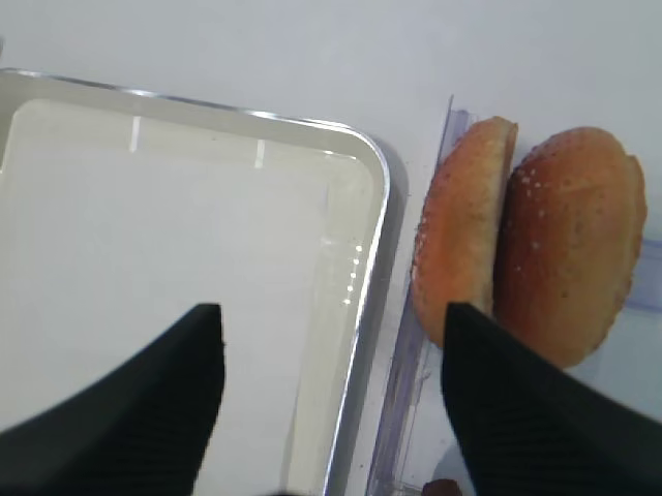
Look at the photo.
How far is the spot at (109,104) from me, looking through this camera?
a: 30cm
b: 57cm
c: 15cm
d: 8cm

a

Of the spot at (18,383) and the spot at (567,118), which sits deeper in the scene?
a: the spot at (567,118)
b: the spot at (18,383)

b

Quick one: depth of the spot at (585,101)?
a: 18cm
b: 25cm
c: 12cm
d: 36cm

b

